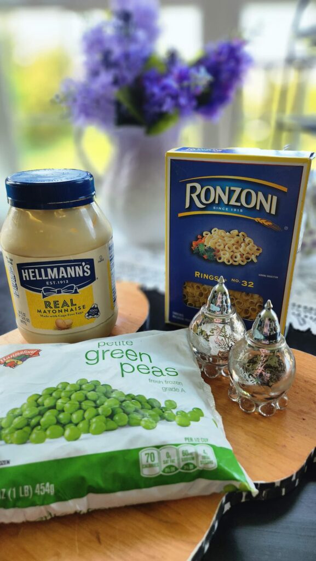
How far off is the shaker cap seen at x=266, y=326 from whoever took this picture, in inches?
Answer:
19.7 in
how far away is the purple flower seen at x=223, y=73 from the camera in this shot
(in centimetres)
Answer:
85.5 cm
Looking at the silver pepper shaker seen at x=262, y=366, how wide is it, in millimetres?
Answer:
60 mm
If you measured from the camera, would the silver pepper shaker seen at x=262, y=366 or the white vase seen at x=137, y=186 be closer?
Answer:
the silver pepper shaker
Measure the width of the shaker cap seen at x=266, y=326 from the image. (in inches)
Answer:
0.9 in
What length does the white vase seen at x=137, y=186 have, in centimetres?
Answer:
18.8 cm
